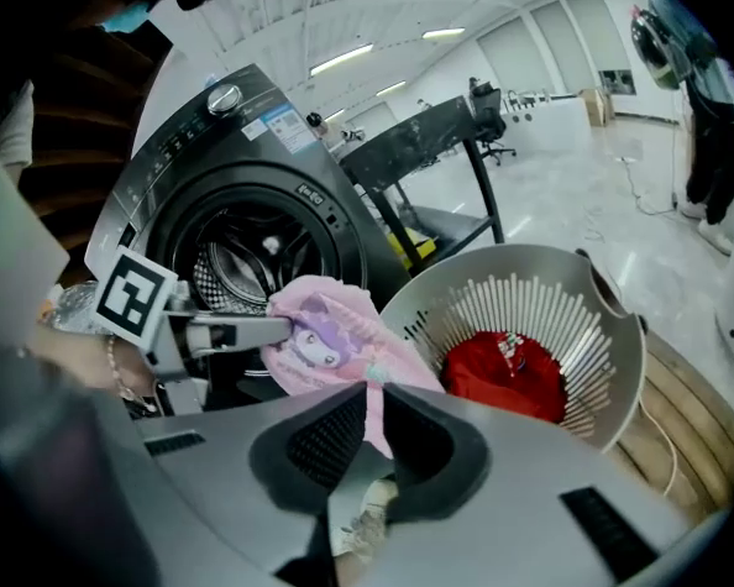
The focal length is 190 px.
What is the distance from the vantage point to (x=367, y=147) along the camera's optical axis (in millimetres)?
452

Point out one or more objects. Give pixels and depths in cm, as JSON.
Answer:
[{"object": "sticker", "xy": [279, 127], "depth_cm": 26.1}]

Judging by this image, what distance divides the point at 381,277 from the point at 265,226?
1.879ft

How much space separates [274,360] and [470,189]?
2458 millimetres

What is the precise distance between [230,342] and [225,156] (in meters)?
0.333

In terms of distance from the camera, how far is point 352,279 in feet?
1.487

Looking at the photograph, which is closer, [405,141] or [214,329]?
[214,329]

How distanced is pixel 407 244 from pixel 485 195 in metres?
0.434

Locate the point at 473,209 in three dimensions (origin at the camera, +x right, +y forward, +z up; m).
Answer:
(1.009, 1.512, 0.796)

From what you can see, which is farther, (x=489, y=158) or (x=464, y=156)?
(x=464, y=156)

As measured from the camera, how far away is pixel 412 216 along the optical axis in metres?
1.166

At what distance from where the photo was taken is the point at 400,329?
0.343 meters

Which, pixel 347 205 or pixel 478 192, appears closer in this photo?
pixel 347 205

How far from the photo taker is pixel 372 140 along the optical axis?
44.4cm

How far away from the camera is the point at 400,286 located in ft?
1.716

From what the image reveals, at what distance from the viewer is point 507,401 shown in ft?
0.918

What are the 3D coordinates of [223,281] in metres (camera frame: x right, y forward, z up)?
(-0.632, 0.704, 0.051)

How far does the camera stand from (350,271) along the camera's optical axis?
0.443 meters
